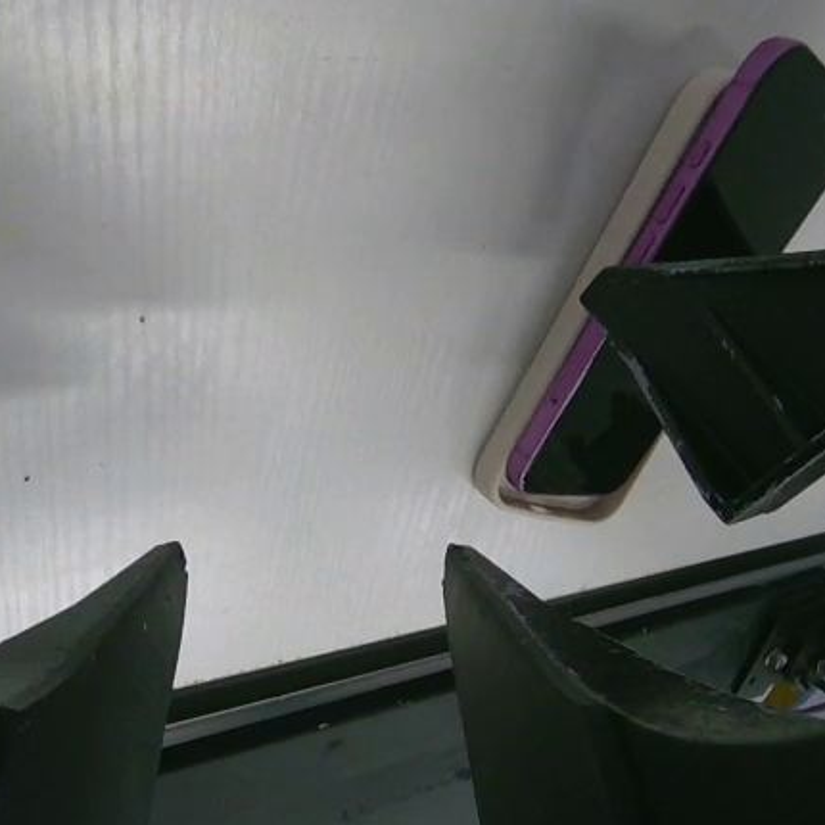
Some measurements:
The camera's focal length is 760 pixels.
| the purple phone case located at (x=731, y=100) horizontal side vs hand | right |
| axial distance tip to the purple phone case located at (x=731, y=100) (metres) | 0.126 |
